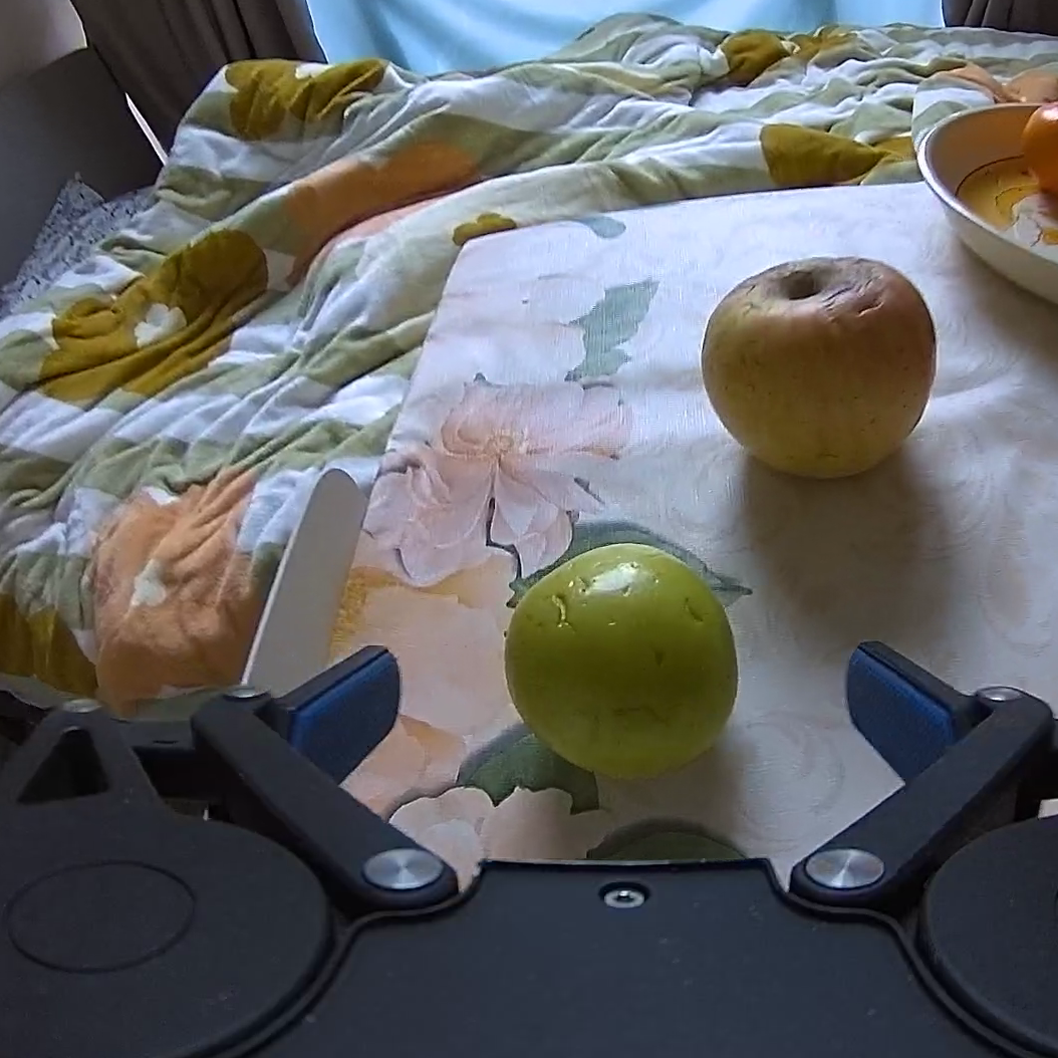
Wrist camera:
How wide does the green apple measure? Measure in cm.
around 5.1 cm
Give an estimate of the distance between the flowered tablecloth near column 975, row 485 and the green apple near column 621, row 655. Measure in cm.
around 13.5 cm
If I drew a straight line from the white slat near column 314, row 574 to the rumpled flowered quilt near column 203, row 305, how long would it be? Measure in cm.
around 75.1 cm
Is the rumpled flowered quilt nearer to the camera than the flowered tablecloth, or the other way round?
the flowered tablecloth
